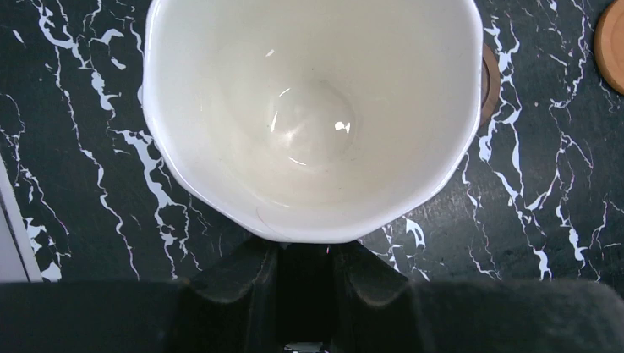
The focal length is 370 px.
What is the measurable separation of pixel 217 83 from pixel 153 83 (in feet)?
0.056

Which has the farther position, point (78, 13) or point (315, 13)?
point (78, 13)

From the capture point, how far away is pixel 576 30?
0.982 feet

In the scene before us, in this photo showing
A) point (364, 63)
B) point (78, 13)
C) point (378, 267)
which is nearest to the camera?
point (378, 267)

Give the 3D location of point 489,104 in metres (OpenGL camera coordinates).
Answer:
(0.140, 0.057, -0.287)

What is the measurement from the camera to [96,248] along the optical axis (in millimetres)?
268

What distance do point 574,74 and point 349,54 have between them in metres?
0.288

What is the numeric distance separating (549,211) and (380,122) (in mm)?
269

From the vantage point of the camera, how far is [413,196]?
8.5cm

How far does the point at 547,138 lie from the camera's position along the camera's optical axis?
0.302 m

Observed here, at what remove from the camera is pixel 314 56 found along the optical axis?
11.2 centimetres

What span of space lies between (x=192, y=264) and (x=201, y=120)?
0.205 meters

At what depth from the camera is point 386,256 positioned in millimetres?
292

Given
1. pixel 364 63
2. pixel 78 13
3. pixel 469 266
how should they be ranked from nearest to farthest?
pixel 364 63, pixel 78 13, pixel 469 266

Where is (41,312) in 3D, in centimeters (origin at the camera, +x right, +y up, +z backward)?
(-2.4, -1.2, -3.2)

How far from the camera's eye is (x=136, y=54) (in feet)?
0.863

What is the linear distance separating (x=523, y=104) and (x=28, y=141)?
1.251ft

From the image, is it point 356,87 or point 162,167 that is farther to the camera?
point 162,167

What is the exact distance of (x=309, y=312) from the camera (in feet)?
0.339

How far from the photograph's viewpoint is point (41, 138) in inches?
10.20

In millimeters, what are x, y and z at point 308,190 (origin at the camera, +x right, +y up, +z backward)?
(-1, -4, -108)

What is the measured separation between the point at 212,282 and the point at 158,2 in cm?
7.0

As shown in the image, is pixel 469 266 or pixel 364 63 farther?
pixel 469 266
